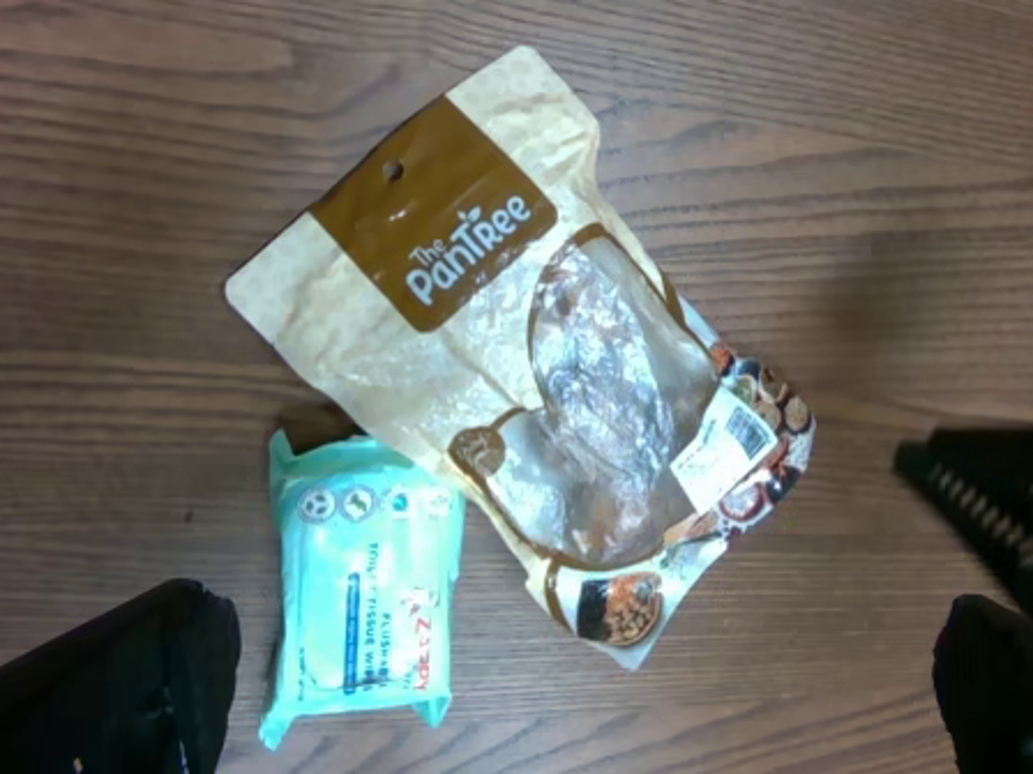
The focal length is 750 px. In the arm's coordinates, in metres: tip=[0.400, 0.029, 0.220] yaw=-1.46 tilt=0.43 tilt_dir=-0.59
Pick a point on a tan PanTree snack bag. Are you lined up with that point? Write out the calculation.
Tan PanTree snack bag: at (462, 298)
Spot straight below the gripper: (425, 378)
Offset right in the picture ≈ 0.014 m
Offset up in the picture ≈ 0.032 m
Picture right, in the arm's axes = (cos(yaw), sin(yaw)) = (cos(-1.46), sin(-1.46)) = (0.111, -0.994)
Picture up, in the arm's axes = (-sin(yaw), cos(yaw)) = (0.994, 0.111)
Move = offset right × picture right + offset up × picture up = 0.014 × (0.111, -0.994) + 0.032 × (0.994, 0.111) = (0.033, -0.010) m
New position = tip + move = (0.400, 0.029) + (0.033, -0.010) = (0.433, 0.019) m
Length of the move = √(0.033² + (-0.010)²) = 0.034 m
Lined up (within 0.02 m)? 0.034 ≥ 0.02, so no
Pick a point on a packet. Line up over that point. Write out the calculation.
Packet: at (370, 519)
Spot straight below the gripper: (425, 378)
Offset right in the picture ≈ -0.022 m
Offset up in the picture ≈ -0.054 m
Picture right, in the arm's axes = (cos(yaw), sin(yaw)) = (cos(-1.46), sin(-1.46)) = (0.111, -0.994)
Picture up, in the arm's axes = (-sin(yaw), cos(yaw)) = (0.994, 0.111)
Move = offset right × picture right + offset up × picture up = -0.022 × (0.111, -0.994) + (-0.054) × (0.994, 0.111) = (-0.056, 0.016) m
New position = tip + move = (0.400, 0.029) + (-0.056, 0.016) = (0.344, 0.045) m
Length of the move = √((-0.056)² + 0.016²) = 0.058 m
Lined up before moving (within 0.02 m)? 0.058 ≥ 0.02, so no
